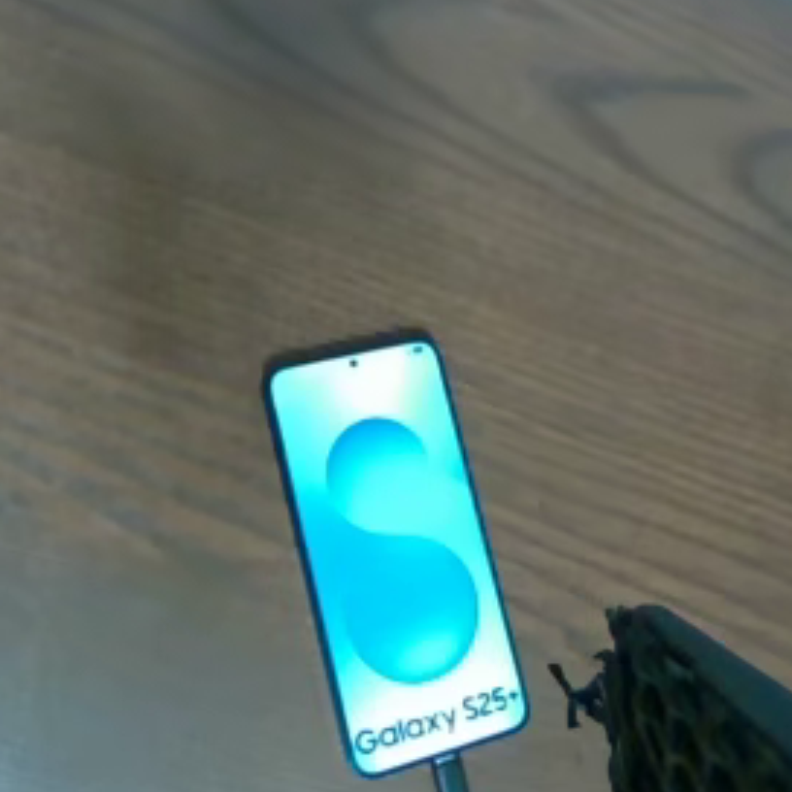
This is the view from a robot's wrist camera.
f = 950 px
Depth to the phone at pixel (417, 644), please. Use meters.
about 0.359 m
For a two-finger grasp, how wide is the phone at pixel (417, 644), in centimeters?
about 7.3 cm
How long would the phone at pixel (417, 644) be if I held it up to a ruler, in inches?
about 6.3 in
